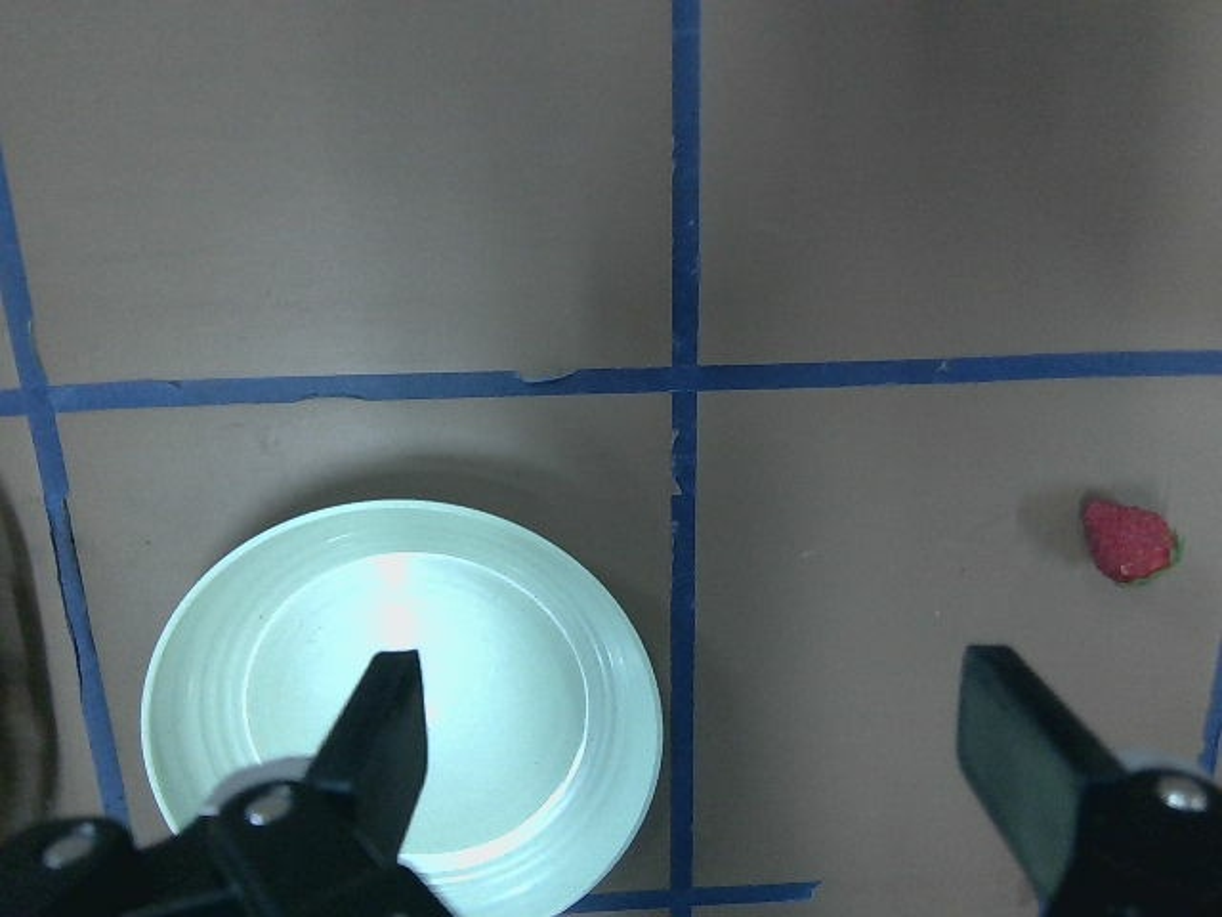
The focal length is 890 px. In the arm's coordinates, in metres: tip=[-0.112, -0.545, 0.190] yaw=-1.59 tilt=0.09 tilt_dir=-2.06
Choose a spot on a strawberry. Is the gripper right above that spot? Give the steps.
Strawberry: pixel (1135, 545)
Spot straight below the gripper: (628, 437)
Offset right in the picture ≈ 0.193 m
Offset up in the picture ≈ -0.043 m
Picture right, in the arm's axes = (cos(yaw), sin(yaw)) = (cos(-1.59), sin(-1.59)) = (-0.019, -1.000)
Picture up, in the arm's axes = (-sin(yaw), cos(yaw)) = (1.000, -0.019)
Move = offset right · picture right + offset up · picture up = 0.193 · (-0.019, -1.000) + (-0.043) · (1.000, -0.019) = (-0.047, -0.192) m
New position = tip + move = (-0.112, -0.545) + (-0.047, -0.192) = (-0.159, -0.737) m
Distance to move = √((-0.047)² + (-0.192)²) = 0.198 m
Lined up (within 0.02 m)? 0.198 ≥ 0.02, so no
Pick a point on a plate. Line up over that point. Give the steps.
Plate: pixel (541, 688)
Spot straight below the gripper: (628, 437)
Offset right in the picture ≈ -0.038 m
Offset up in the picture ≈ -0.102 m
Picture right, in the arm's axes = (cos(yaw), sin(yaw)) = (cos(-1.59), sin(-1.59)) = (-0.019, -1.000)
Picture up, in the arm's axes = (-sin(yaw), cos(yaw)) = (1.000, -0.019)
Move = offset right · picture right + offset up · picture up = -0.038 · (-0.019, -1.000) + (-0.102) · (1.000, -0.019) = (-0.101, 0.040) m
New position = tip + move = (-0.112, -0.545) + (-0.101, 0.040) = (-0.213, -0.505) m
Distance to move = √((-0.101)² + 0.040²) = 0.109 m
Lined up already (within 0.02 m)? 0.109 ≥ 0.02, so no
